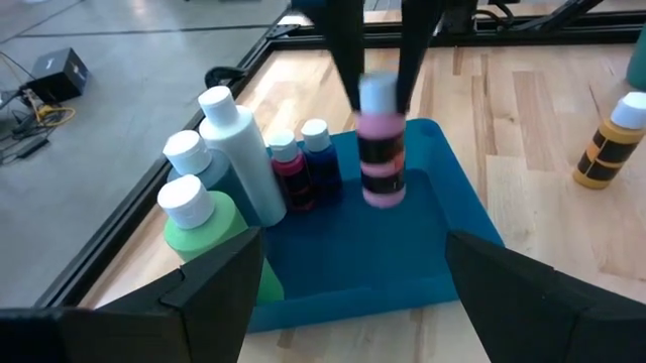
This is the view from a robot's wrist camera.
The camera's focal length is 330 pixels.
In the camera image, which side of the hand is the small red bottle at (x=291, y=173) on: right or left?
Left
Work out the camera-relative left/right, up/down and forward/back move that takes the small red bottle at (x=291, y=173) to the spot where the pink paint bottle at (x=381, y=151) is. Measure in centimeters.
7 cm to the right / 1 cm up / 11 cm back
